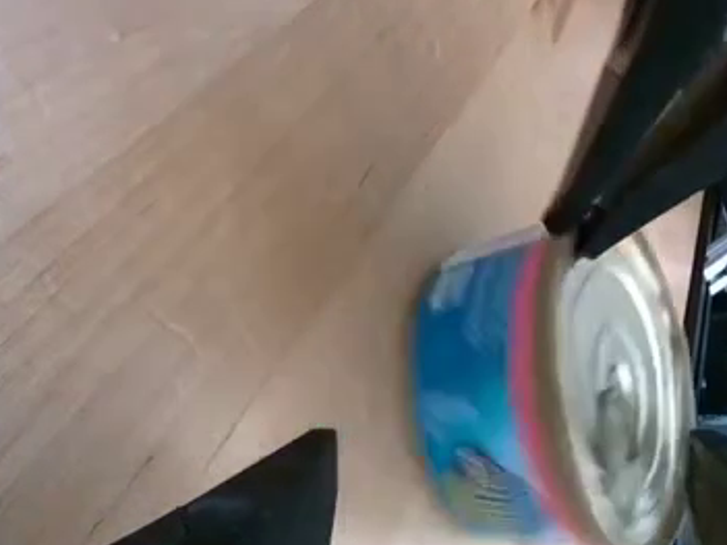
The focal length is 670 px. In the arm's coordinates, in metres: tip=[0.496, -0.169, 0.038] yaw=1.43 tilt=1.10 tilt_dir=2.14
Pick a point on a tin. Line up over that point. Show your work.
Tin: at (560, 405)
Spot straight below the gripper: (308, 469)
Gap right in the picture ~ 0.025 m
Gap up in the picture ~ 0.012 m
Picture right, in the arm's axes = (cos(yaw), sin(yaw)) = (cos(1.43), sin(1.43)) = (0.140, 0.990)
Picture up, in the arm's axes = (-sin(yaw), cos(yaw)) = (-0.990, 0.140)
Move = gap right * picture right + gap up * picture up = 0.025 * (0.140, 0.990) + 0.012 * (-0.990, 0.140) = (-0.008, 0.026) m
Goal = tip + move = (0.496, -0.169) + (-0.008, 0.026) = (0.488, -0.143) m
Length of the move = sqrt((-0.008)**2 + 0.026**2) = 0.027 m
Lined up before the move (within 0.02 m)? 0.027 >= 0.02, so no
